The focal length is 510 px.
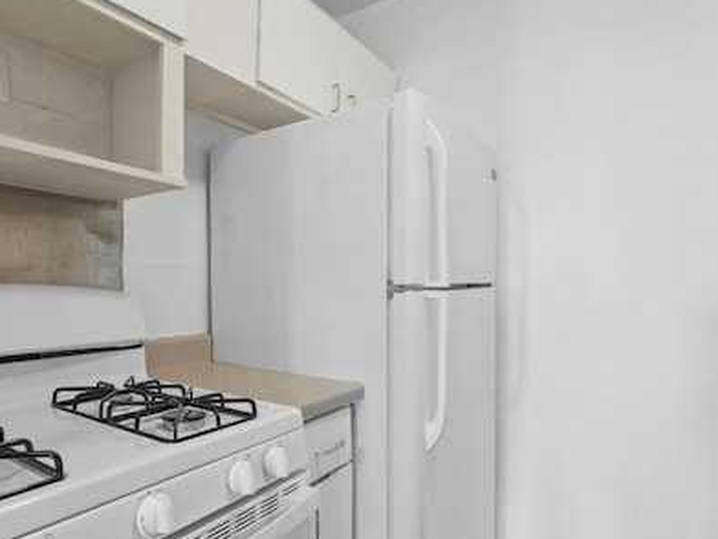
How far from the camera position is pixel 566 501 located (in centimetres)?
196

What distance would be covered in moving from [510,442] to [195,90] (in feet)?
5.61

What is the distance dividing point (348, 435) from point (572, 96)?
4.82 feet

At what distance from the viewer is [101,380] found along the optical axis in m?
1.25

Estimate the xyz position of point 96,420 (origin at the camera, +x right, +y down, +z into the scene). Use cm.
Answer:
(-52, 30, 95)

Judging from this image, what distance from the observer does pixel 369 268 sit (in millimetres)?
1401

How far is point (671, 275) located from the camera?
71.0 inches

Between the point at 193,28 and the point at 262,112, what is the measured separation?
1.42ft

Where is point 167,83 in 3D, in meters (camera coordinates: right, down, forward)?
(-0.47, -0.45, 1.22)

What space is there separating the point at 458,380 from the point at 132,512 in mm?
1099

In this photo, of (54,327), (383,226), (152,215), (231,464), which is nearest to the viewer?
(231,464)

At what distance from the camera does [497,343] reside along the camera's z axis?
208 cm

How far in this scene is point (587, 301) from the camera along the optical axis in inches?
76.1

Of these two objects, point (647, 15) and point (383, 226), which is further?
point (647, 15)

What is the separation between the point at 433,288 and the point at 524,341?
2.53 ft

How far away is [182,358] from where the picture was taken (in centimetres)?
167

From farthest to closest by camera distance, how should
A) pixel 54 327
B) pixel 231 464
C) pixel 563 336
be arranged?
pixel 563 336
pixel 54 327
pixel 231 464

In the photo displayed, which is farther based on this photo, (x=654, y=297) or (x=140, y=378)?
(x=654, y=297)

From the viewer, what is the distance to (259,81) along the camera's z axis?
59.3 inches

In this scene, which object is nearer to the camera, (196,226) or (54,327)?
(54,327)

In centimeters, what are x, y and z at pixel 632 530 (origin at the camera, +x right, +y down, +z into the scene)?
(92, 90, 185)

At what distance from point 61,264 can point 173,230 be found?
1.42 ft

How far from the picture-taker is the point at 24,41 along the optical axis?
1.21 metres
